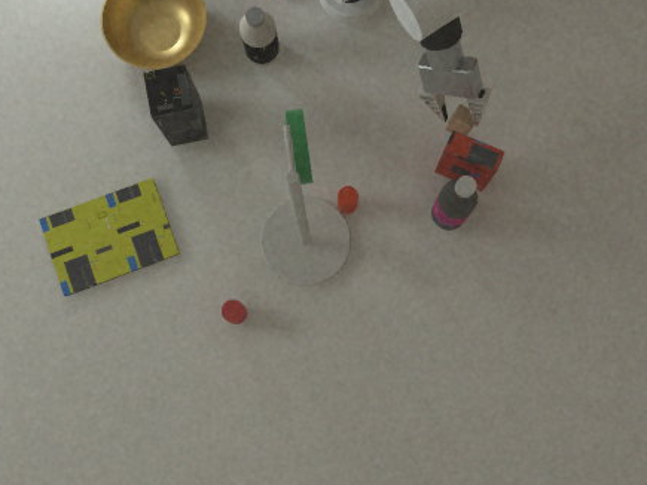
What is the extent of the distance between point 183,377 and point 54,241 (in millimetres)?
315

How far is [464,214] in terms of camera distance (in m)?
1.528

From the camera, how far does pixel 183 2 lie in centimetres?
171.2

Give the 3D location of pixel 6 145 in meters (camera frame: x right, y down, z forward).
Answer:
(-0.545, -0.168, 1.700)

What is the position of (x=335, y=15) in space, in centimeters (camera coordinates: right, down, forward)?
(2.1, -39.5, 170.5)

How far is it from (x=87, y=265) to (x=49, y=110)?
283 mm

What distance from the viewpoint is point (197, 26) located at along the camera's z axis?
1701 mm

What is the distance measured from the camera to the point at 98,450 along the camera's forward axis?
162.3 centimetres

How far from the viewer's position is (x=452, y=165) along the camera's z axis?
1.590 meters

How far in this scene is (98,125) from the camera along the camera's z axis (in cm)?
170.2

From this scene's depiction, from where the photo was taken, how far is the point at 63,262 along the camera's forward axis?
1656mm

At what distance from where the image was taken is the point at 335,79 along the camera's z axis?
1708mm
